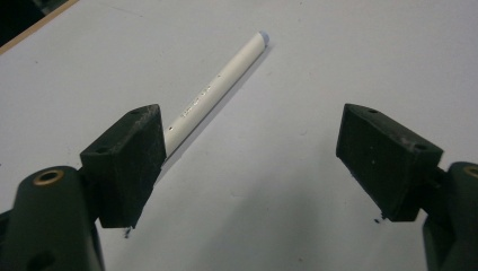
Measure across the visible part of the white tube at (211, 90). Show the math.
True size ≈ 1.2 cm
Edge pixels: (206, 86), (220, 98)
Size in the image = √((220 − 206)² + (98 − 86)²) = 18 px
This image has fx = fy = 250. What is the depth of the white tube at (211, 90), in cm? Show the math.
Distance = focal length × true size / size in the image = 250 × 1.2 / 18 = 16.7 cm
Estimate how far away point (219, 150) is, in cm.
14.9
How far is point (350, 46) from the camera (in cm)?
16.8
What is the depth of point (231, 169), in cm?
14.0
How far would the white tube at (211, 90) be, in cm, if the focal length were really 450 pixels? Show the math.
Distance = focal length × true size / size in the image = 450 × 1.2 / 18 = 30.0 cm
